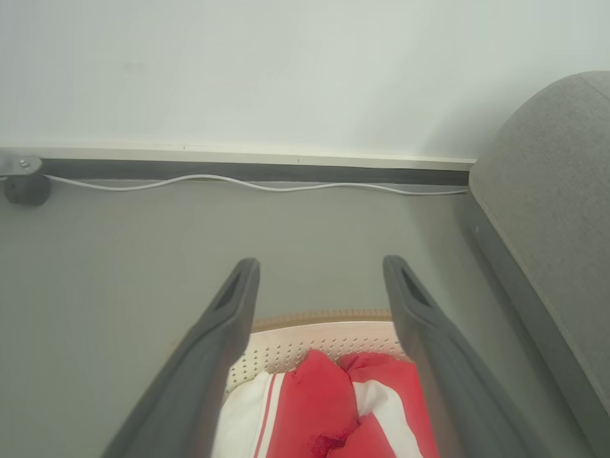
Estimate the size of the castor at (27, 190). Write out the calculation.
Physical size ≈ 5.2 cm
Opposite edges: (26, 176), (30, 206)
Size in the image = sqrt((30 - 26)^2 + (206 - 176)^2) = 30 px
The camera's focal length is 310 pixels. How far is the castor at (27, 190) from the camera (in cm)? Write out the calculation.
Distance from the camera = focal length * physical size / size in the image = 310 * 5.2 / 30 = 53.7 cm
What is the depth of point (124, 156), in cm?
55.8
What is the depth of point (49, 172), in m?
0.546
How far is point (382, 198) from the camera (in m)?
0.701
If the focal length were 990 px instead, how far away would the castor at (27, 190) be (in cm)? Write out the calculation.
Distance from the camera = focal length * physical size / size in the image = 990 * 5.2 / 30 = 171.6 cm
